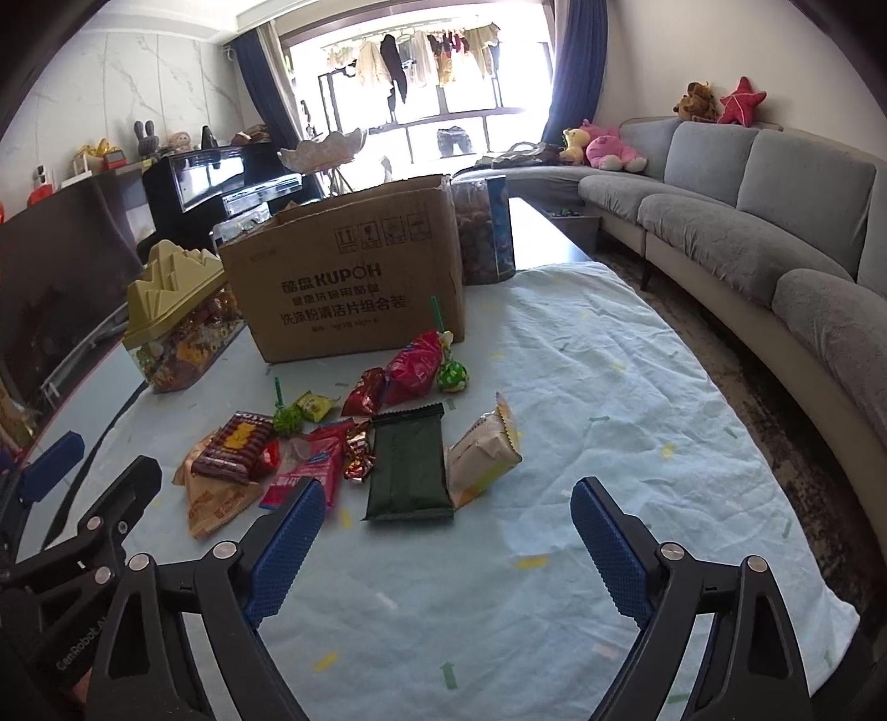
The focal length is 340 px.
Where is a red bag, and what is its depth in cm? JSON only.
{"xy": [411, 371], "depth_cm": 25.3}
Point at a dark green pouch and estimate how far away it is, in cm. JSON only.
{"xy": [408, 479], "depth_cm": 19.9}
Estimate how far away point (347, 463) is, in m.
0.221
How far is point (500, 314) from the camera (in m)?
0.363
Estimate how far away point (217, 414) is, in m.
0.300
